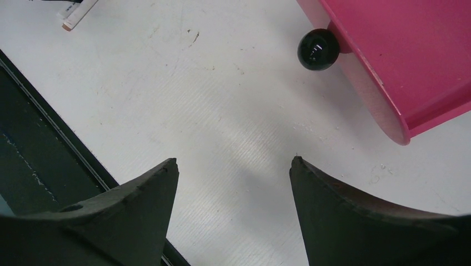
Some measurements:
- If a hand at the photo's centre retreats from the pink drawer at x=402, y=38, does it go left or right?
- Left.
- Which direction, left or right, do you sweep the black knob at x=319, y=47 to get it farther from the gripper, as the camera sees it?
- Right.
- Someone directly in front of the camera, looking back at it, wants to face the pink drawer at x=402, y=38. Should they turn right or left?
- Left.
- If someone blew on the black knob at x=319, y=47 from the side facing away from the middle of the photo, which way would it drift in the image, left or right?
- Left.
